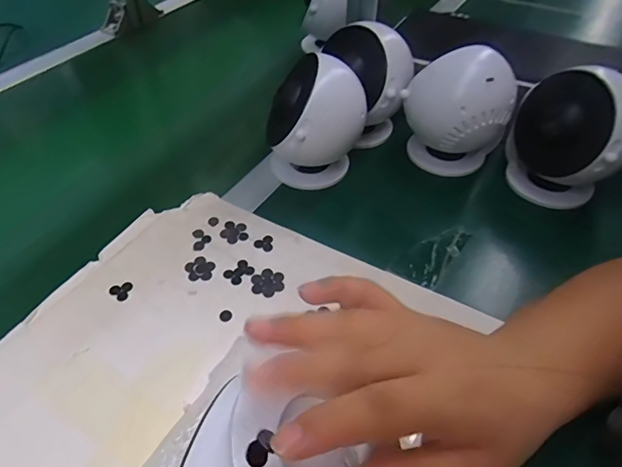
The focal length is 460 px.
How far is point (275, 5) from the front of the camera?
1.538 m

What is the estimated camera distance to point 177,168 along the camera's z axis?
1.048 meters

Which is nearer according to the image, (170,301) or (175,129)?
(170,301)

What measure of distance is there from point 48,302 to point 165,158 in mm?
706

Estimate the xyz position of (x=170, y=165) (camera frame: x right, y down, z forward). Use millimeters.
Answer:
(-321, -154, 1045)

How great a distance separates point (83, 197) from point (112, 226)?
0.310 feet

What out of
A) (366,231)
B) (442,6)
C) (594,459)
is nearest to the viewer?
(594,459)

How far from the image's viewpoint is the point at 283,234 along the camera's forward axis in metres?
0.445

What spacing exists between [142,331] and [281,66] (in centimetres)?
150.1

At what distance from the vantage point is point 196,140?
102.2cm

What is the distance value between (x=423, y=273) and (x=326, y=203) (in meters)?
0.231

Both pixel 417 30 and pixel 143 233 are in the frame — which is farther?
pixel 417 30

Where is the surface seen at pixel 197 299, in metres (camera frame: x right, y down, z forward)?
(-0.097, 0.056, 0.391)

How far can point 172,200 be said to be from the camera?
107.9 centimetres

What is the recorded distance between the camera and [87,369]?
0.343 m

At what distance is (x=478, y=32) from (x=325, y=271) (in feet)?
1.436

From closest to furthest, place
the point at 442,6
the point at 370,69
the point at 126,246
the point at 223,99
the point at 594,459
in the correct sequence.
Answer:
the point at 594,459
the point at 126,246
the point at 370,69
the point at 442,6
the point at 223,99

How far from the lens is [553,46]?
592mm

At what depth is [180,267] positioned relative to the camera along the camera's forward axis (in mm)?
414

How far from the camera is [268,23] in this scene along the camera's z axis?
1603mm

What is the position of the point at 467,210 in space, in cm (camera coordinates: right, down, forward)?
(19.6, -2.9, 58.6)

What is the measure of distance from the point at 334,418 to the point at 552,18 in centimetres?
94.4

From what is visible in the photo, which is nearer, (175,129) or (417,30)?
(417,30)
